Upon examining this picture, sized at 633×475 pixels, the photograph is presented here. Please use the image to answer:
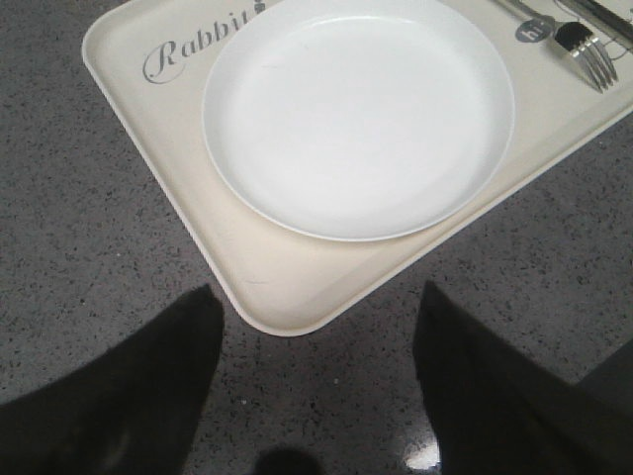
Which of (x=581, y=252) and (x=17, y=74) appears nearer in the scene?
(x=581, y=252)

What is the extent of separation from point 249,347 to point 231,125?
13.7cm

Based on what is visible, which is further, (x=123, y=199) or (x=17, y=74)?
(x=17, y=74)

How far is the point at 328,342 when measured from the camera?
0.250 m

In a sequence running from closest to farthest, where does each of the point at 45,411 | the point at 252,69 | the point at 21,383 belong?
1. the point at 45,411
2. the point at 21,383
3. the point at 252,69

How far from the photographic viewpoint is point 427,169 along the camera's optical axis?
28.6 centimetres

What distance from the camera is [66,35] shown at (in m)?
0.354

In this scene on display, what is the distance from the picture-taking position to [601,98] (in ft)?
0.978

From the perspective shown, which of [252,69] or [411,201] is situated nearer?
[411,201]

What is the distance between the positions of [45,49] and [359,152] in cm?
24.1

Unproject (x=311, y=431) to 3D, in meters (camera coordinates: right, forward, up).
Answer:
(-0.003, 0.233, -0.103)

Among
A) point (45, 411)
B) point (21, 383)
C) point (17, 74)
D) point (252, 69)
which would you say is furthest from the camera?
point (17, 74)

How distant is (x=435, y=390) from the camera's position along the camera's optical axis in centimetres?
10.2

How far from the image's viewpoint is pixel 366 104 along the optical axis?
0.308m

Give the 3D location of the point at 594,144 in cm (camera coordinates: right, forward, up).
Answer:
(16.3, 28.7, 4.1)

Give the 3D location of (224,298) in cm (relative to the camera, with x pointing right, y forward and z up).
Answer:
(-5.1, 26.4, -4.5)

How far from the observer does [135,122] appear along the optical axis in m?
0.313

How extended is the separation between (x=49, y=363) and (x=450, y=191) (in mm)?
235

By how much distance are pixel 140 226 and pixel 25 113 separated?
0.125 metres

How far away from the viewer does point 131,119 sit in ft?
1.027

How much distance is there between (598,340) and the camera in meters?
0.242

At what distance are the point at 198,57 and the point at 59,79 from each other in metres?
0.097

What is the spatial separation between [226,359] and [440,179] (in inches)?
6.10
